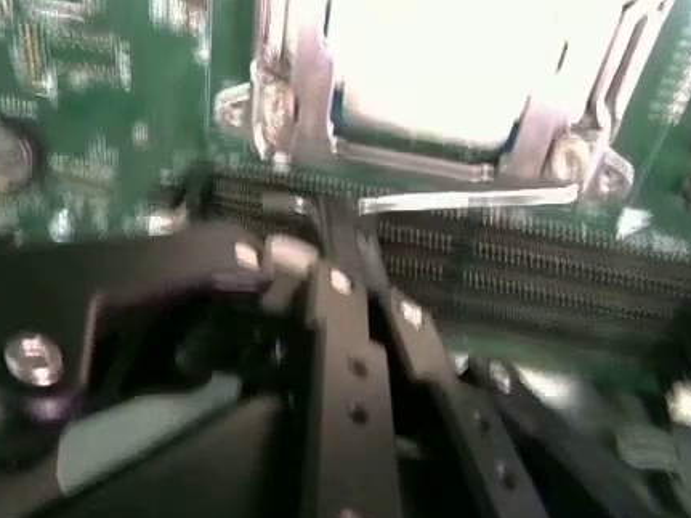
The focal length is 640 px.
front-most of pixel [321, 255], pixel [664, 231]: Pixel [321, 255]
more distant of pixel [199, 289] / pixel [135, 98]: Pixel [135, 98]
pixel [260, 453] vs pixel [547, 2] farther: Pixel [547, 2]
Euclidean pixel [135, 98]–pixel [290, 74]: 4.5 cm
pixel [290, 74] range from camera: 14.7 cm
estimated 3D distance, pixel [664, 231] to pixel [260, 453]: 12.7 cm
